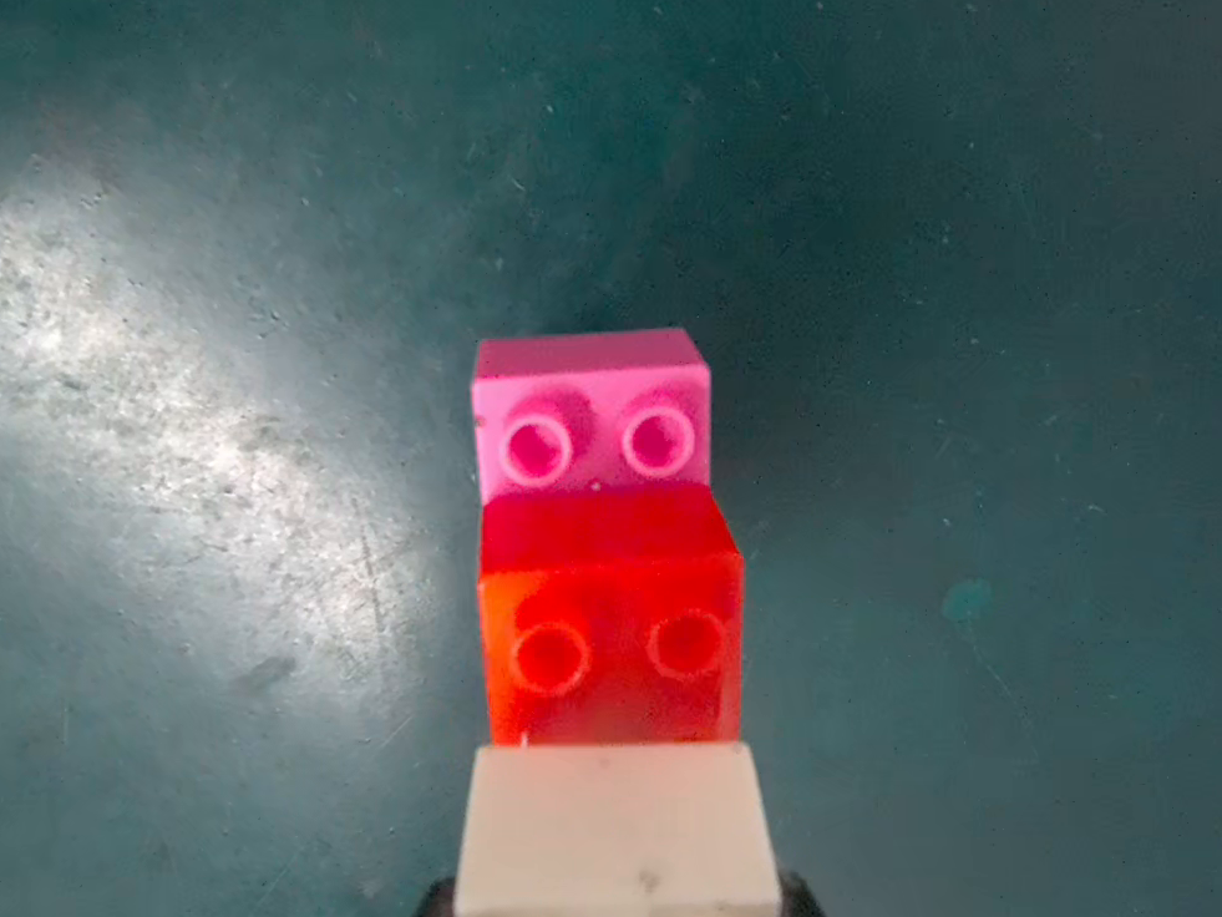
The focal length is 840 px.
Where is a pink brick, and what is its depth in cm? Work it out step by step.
Position in the image: (587, 403)
Edges: (475, 422), (708, 403)
Size in pixels = √((708 − 475)² + (422 − 403)²) = 234 px
Actual size ≈ 3.2 cm
Depth = focal length × actual size ÷ size in pixels = 840 × 3.2 ÷ 234 = 11.5 cm
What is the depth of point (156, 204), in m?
0.19
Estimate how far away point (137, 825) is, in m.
0.25
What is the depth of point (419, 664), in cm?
24.0
